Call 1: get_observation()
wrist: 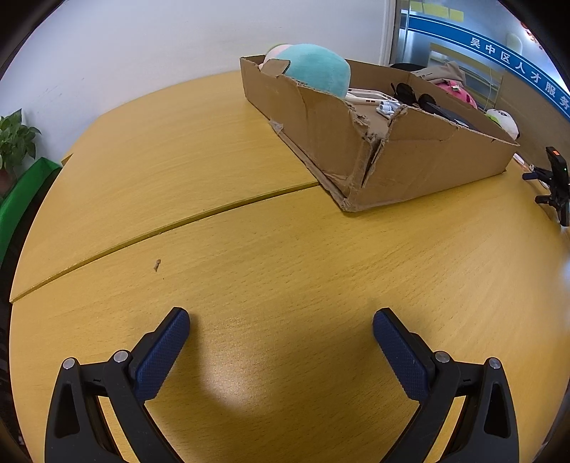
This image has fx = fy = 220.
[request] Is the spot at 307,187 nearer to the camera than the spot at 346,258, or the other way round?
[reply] The spot at 346,258.
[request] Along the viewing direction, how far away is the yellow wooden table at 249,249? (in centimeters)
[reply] 14.5 cm, roughly.
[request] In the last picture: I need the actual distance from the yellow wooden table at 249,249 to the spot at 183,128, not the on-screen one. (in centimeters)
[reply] About 25.4 cm apart.
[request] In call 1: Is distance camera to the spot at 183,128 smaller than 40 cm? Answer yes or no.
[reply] yes
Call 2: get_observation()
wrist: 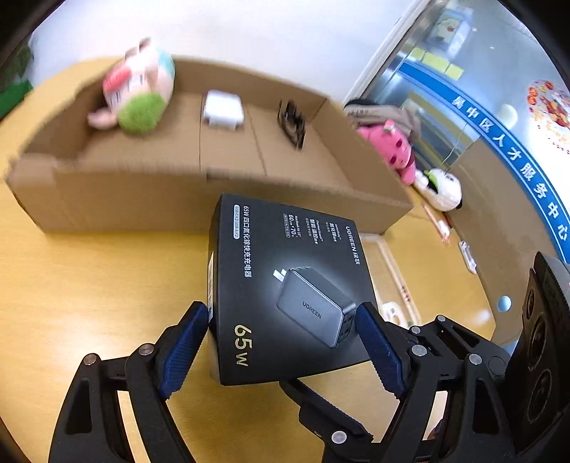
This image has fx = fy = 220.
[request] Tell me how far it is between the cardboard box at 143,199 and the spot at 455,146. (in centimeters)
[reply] Just about 97.0 cm.
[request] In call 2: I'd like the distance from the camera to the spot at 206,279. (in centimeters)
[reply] 17.4 cm or so.
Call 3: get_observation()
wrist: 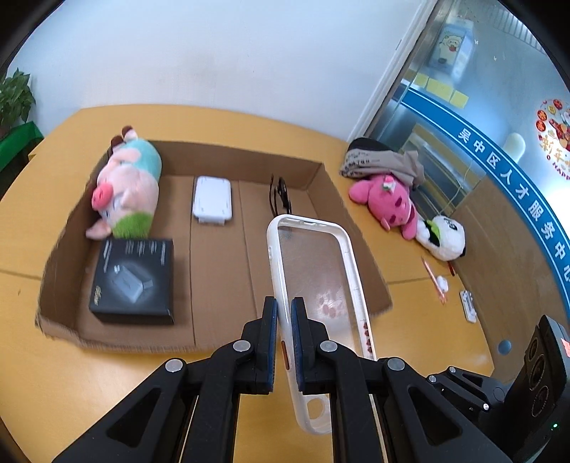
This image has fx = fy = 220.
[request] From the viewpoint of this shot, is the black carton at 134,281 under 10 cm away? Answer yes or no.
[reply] no
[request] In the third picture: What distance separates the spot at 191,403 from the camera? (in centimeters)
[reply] 6.1 cm or so.
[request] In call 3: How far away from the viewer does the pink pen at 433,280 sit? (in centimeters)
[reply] I'd estimate 49.9 cm.
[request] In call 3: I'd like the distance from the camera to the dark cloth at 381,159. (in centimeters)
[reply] Roughly 60.7 cm from the viewpoint.
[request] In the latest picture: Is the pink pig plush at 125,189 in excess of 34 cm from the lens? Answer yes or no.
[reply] no
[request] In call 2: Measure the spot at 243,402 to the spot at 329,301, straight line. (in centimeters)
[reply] Straight line: 10.4 cm.
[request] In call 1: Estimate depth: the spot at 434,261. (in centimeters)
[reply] Close to 13.7 cm.
